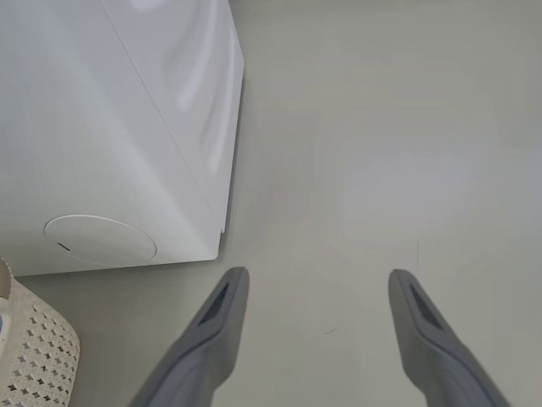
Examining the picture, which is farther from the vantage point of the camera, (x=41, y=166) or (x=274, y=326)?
(x=274, y=326)

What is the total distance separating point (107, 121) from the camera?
0.810ft

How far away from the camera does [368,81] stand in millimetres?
550

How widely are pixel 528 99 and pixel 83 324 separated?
63.9cm

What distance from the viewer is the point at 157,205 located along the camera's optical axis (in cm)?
32.1

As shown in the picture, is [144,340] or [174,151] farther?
[144,340]

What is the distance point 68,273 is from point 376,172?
40.9cm

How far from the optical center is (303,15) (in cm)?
70.4

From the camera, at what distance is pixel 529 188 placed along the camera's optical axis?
1.247 feet

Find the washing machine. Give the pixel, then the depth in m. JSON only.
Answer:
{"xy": [27, 106], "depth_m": 0.238}

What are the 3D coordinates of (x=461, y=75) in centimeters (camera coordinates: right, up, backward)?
(29.0, 19.5, -51.3)

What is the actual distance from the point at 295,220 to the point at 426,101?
267mm

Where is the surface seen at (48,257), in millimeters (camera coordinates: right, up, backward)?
(-245, -61, -409)

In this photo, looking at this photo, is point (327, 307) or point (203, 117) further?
point (203, 117)

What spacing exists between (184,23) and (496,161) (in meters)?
0.389

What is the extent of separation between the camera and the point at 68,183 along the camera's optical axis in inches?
11.86

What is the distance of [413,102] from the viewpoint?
50.0 centimetres

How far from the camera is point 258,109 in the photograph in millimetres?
565
